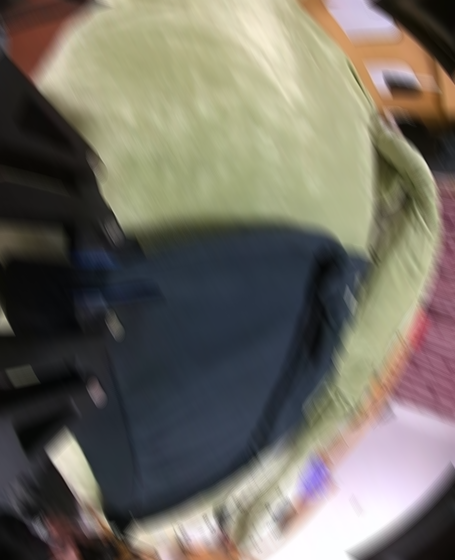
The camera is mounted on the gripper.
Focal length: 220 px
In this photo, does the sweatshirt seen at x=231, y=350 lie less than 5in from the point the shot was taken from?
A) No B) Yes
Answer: A) No
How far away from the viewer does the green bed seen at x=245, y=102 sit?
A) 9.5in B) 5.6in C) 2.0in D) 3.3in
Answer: B) 5.6in
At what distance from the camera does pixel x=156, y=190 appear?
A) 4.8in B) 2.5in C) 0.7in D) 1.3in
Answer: A) 4.8in
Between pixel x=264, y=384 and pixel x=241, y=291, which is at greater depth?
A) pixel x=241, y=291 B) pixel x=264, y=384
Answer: B) pixel x=264, y=384
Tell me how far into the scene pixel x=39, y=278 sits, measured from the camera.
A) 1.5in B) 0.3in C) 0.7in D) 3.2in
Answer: D) 3.2in
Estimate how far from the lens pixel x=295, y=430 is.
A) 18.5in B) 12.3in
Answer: A) 18.5in
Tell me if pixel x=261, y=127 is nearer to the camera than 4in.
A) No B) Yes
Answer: A) No
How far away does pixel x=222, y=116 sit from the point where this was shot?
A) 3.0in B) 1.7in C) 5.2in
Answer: C) 5.2in
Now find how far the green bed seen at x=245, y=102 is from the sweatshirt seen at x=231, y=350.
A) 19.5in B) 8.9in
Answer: B) 8.9in
